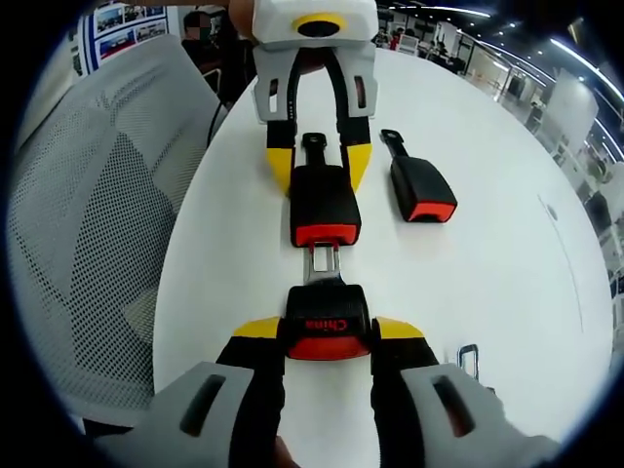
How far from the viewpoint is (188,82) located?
202 millimetres

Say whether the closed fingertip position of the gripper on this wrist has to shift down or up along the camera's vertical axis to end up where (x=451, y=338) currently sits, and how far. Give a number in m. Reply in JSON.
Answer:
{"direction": "down", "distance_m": 0.020}

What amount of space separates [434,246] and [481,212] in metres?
0.109

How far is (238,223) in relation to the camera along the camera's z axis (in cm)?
17.3

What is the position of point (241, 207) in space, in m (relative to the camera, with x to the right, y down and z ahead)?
(-0.071, -0.026, 0.182)

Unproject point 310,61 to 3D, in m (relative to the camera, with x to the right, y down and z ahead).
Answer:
(-0.006, -0.143, 0.127)

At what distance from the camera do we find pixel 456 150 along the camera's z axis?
27.1 centimetres

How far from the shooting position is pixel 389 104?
33.4cm

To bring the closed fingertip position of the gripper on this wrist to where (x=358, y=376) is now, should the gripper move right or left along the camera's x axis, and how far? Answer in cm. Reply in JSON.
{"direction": "right", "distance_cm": 2.3}

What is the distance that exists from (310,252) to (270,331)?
0.073m

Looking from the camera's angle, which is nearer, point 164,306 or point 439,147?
point 164,306

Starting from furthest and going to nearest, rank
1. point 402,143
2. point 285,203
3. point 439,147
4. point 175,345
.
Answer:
1. point 439,147
2. point 402,143
3. point 285,203
4. point 175,345

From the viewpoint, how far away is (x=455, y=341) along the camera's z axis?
0.123 meters

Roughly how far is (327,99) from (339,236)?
304 mm

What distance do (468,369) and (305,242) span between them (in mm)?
173

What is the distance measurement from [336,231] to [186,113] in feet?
0.886

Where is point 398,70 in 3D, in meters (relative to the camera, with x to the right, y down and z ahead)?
(0.300, -0.615, 0.549)

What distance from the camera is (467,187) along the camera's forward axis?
0.729 feet

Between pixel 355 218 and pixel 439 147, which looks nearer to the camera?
pixel 355 218

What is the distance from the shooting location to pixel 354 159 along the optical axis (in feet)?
0.533

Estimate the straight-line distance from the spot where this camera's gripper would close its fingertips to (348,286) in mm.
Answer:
33

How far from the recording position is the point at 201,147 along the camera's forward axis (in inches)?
9.59

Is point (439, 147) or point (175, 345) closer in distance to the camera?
point (175, 345)

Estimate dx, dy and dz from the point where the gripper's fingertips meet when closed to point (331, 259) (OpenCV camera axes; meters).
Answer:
(0.006, -0.044, 0.025)

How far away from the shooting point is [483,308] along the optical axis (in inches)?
5.37

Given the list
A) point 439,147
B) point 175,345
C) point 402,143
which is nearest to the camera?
point 175,345
